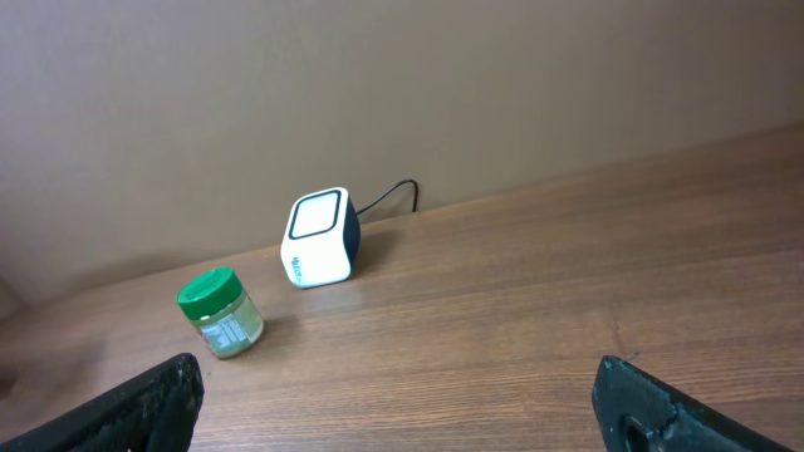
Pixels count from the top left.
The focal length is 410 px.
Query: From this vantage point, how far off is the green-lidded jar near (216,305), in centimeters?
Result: 42.8
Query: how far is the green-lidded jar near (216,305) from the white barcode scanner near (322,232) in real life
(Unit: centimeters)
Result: 15.2
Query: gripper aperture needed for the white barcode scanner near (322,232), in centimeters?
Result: 10.7
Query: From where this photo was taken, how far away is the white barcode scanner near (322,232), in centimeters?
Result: 52.1
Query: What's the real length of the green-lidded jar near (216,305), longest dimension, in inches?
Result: 3.8
